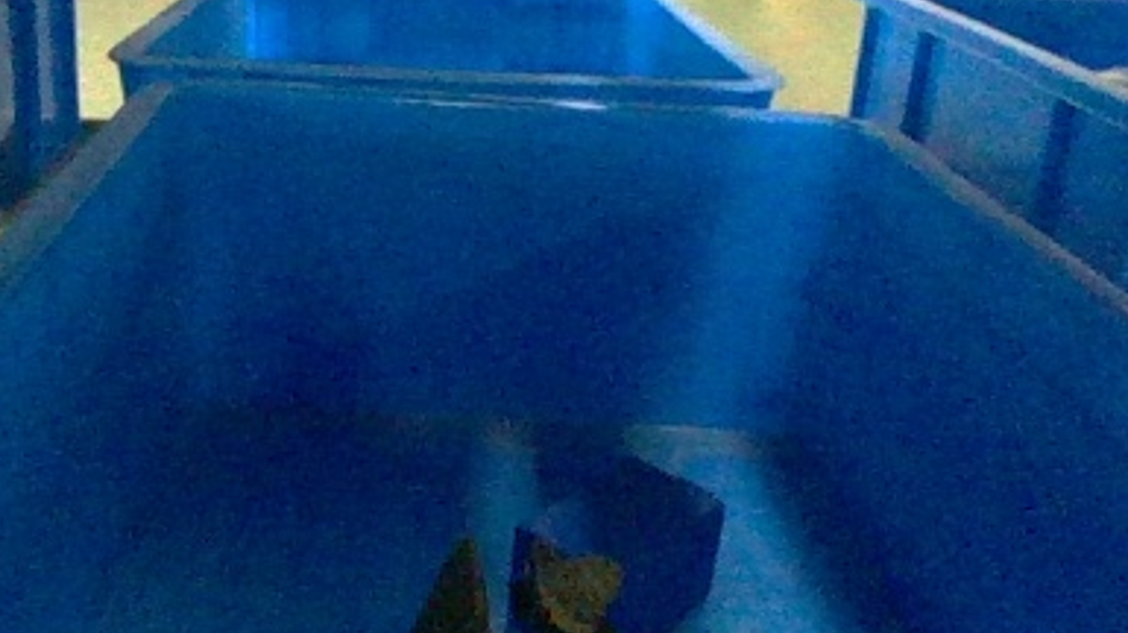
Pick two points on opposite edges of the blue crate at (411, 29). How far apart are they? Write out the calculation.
Real size ≈ 32.3 cm
Edges: (148, 23), (722, 37)
Size in pixels = √((722 - 148)² + (37 - 23)²) = 574 px
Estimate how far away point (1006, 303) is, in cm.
37.8
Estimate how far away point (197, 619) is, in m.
0.433
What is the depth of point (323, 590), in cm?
45.5
